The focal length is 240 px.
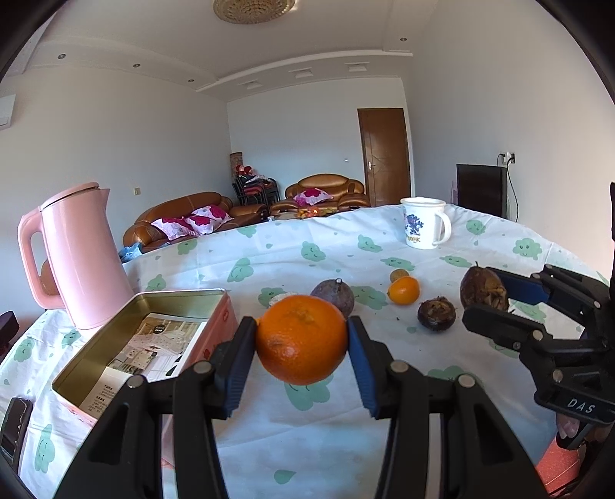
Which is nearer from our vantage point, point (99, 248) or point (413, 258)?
point (99, 248)

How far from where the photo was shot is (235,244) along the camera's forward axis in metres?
0.46

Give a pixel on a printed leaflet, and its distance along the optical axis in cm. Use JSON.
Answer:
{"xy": [150, 353], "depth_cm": 22.0}

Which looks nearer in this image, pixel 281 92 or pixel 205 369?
pixel 205 369

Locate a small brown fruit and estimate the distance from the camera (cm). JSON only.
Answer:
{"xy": [436, 315], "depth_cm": 20.7}

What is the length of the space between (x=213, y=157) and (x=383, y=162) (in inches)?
122.69

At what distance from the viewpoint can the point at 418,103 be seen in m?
2.84

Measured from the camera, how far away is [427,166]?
315.8 cm

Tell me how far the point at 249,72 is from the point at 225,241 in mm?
3965

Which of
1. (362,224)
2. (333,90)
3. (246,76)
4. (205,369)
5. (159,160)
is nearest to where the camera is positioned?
(205,369)

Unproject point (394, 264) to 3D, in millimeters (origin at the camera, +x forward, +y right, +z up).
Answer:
(374, 157, -3)

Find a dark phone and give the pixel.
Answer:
[14, 430]

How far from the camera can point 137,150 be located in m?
2.19

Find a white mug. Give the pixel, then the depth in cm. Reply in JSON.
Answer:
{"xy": [423, 226], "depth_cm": 41.3}

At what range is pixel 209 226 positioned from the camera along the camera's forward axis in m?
2.60

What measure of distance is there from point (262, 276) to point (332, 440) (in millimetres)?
297

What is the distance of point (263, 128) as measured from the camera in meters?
4.04

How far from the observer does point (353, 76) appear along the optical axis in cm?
326.9

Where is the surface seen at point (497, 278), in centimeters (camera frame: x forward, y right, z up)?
(10.9, 12.4, -1.0)

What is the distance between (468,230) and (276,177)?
4.32 m

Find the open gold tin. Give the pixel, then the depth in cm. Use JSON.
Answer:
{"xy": [115, 346], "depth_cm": 21.0}

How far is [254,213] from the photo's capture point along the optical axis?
3.39 m

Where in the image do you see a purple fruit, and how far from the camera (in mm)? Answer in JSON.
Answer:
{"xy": [334, 296], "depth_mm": 238}
